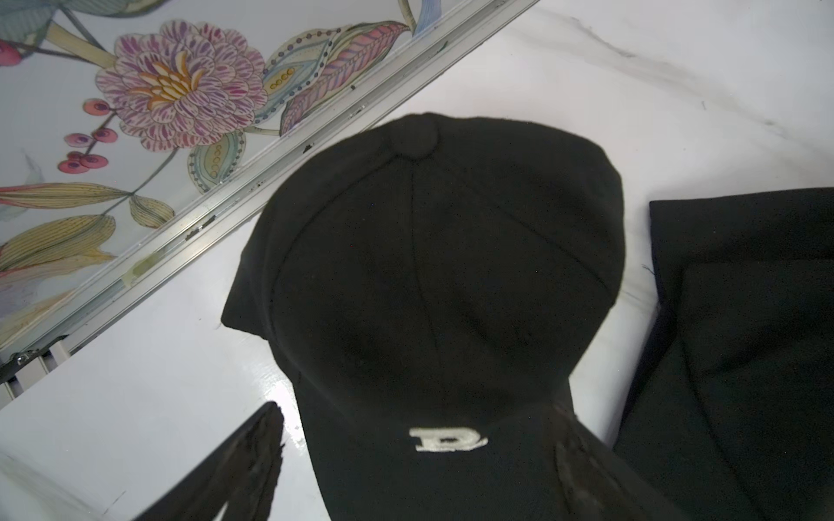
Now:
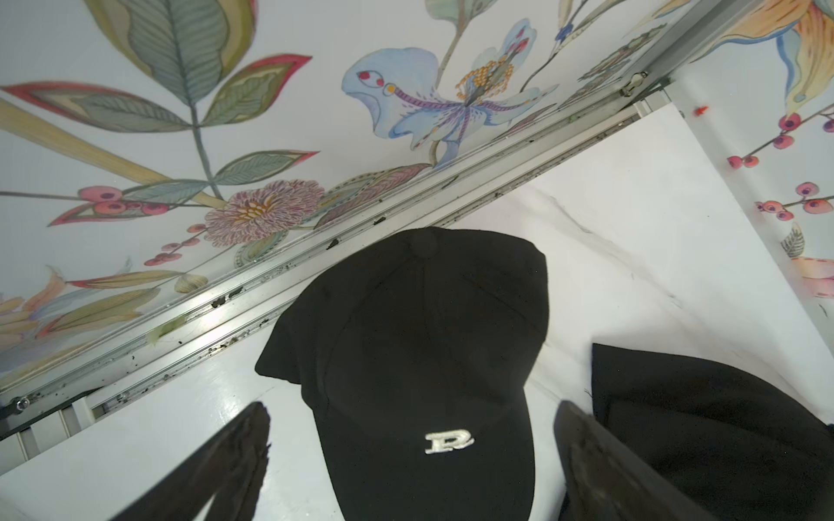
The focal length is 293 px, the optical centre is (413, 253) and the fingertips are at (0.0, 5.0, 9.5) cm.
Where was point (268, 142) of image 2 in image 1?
out of view
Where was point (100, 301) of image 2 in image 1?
[38, 228]
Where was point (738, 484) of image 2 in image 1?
out of view
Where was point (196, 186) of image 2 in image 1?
[37, 6]
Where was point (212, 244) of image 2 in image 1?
[141, 143]
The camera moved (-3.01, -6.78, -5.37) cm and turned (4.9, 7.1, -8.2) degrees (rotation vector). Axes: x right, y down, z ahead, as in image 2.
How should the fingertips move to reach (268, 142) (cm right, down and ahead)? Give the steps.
Same point in image 1: out of view, so can't triangulate
Depth ~ 15.8 cm
Right of the camera ~ -7.8 cm
Down from the camera ~ -5.6 cm
From the fingertips = (right, down, depth) - fingertips = (-7.8, -5.6, 15.8) - (0.0, 5.0, 9.5) = (-7.8, -10.6, 6.3) cm
Between the fingers? no
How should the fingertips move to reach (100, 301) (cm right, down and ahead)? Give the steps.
Same point in image 1: (38, 228)
Lens distortion: small
Without the rotation = (38, 228) rotated by (-4.9, -7.1, 8.2) degrees = (-62, 185)
Disparity in x = -62 - 100 = -162 px
Pixels from centre = -62 - 413 = -475 px
Depth = (focal length * move right - pixels from centre * move ahead) / disparity = (293 * (-3.01) - (-475) * (-5.37)) / (-162) = (-881.93 - 2550.75) / (-162) = -3432.68 / (-162) = 21.2 cm
Right of the camera ~ -22.7 cm
Down from the camera ~ 3.2 cm
From the fingertips = (right, down, depth) - fingertips = (-22.7, 3.2, 21.2) - (0.0, 5.0, 9.5) = (-22.7, -1.8, 11.7) cm
Between the fingers? no
